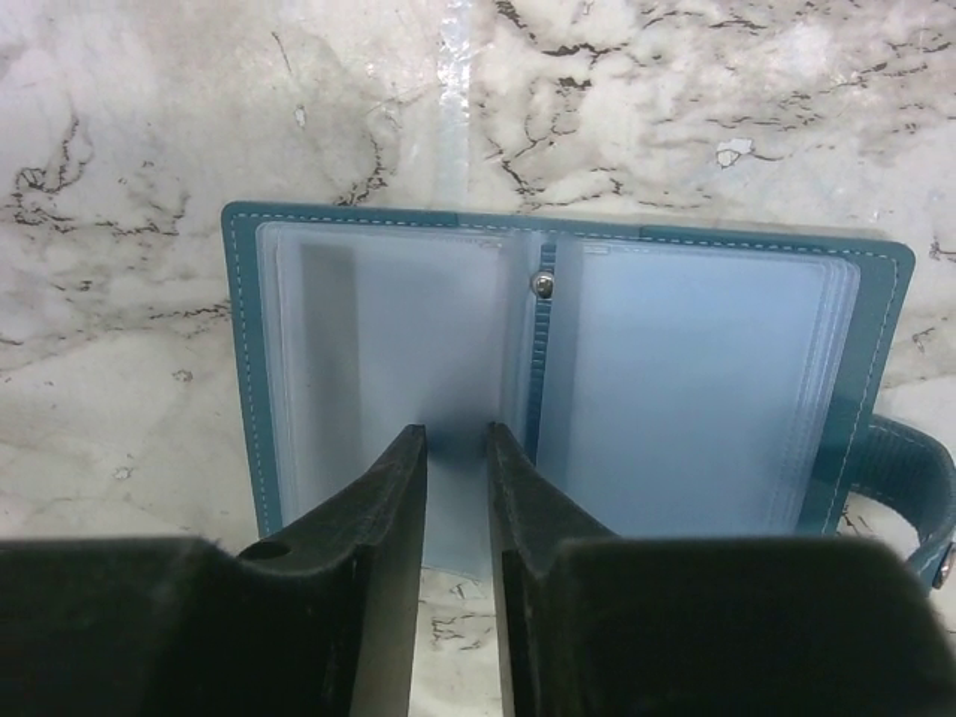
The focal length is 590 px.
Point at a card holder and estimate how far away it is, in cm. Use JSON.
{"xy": [681, 380], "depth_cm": 13.9}
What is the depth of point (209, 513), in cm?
18.3
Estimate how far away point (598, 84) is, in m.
0.13
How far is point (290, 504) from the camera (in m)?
0.17
